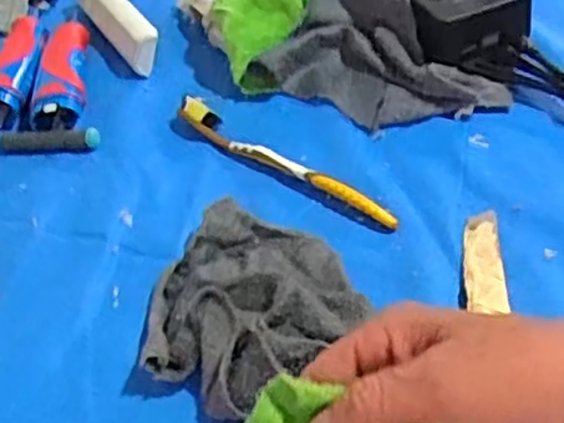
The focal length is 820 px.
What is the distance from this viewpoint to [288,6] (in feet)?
1.930

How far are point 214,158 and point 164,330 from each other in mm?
153

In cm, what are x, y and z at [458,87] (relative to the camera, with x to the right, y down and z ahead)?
(11.5, -8.0, 53.1)

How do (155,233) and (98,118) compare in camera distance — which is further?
(98,118)

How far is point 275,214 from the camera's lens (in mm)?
485

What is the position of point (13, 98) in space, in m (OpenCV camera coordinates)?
(-0.187, -0.078, 0.585)

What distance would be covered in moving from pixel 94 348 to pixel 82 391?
2.6cm

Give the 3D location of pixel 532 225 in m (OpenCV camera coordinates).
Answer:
(0.141, 0.008, 0.458)

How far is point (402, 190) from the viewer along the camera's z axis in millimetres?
490

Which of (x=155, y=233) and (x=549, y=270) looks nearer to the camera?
(x=549, y=270)

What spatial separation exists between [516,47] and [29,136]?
1.095 ft

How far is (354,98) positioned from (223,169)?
0.340 ft

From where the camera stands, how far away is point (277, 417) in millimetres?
318

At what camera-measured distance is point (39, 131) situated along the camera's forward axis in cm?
56.3

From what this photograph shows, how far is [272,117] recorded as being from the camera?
1.825ft

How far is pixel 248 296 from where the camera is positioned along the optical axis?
1.398ft

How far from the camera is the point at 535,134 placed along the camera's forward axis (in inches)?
20.12

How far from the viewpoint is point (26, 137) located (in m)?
0.565

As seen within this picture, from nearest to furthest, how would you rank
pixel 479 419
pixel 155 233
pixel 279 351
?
pixel 479 419 < pixel 279 351 < pixel 155 233

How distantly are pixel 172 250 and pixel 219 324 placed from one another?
0.085 meters

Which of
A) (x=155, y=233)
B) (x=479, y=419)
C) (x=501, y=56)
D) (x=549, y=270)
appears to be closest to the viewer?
(x=479, y=419)

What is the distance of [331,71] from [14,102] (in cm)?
22.3
